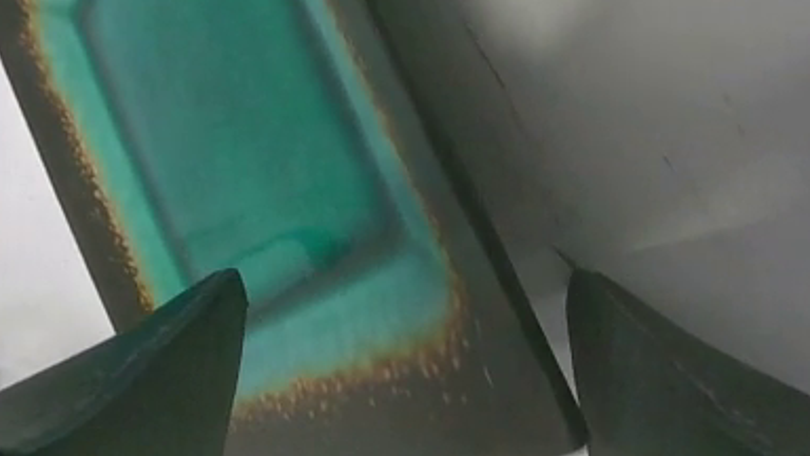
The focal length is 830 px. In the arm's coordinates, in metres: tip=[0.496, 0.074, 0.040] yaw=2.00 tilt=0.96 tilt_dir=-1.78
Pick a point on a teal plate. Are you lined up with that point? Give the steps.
Teal plate: pixel (239, 108)
Going straight down, the gripper lands at: (445, 282)
Error right in the picture ≈ -0.082 m
Error up in the picture ≈ 0.016 m
Picture right, in the arm's axes = (cos(yaw), sin(yaw)) = (cos(2.00), sin(2.00)) = (-0.416, 0.909)
Picture up, in the arm's axes = (-sin(yaw), cos(yaw)) = (-0.909, -0.416)
Move = error right × picture right + error up × picture up = -0.082 × (-0.416, 0.909) + 0.016 × (-0.909, -0.416) = (0.020, -0.081) m
Goal = tip + move = (0.496, 0.074) + (0.020, -0.081) = (0.516, -0.007) m
Distance to move = √(0.020² + (-0.081)²) = 0.083 m
Lined up (within 0.02 m)? 0.083 ≥ 0.02, so no
